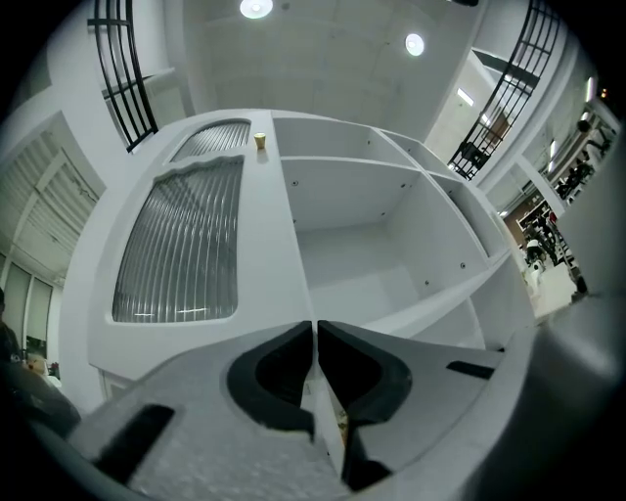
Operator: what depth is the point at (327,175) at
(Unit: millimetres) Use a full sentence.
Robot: Measured from the camera, the point at (327,175) is 306 millimetres away.
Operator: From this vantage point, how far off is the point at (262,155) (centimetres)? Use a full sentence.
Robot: The distance between the lens and the point at (262,155) is 20.4 centimetres.
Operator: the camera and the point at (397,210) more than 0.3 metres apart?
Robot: Yep
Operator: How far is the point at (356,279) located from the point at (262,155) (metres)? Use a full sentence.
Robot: The straight-line distance between the point at (356,279) and the point at (262,155) is 0.380 metres.
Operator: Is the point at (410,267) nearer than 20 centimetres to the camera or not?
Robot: Nope
